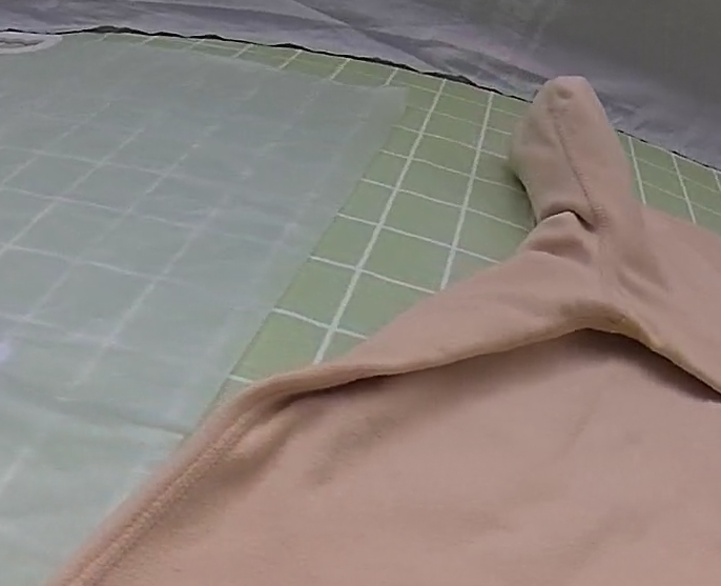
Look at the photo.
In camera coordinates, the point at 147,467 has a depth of twenty-four centimetres.
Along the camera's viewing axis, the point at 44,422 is twenty-five centimetres out.
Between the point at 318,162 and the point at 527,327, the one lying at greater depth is the point at 318,162.
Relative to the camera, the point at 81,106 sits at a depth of forty-seven centimetres.
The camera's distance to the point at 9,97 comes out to forty-eight centimetres.
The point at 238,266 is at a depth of thirty-five centimetres.
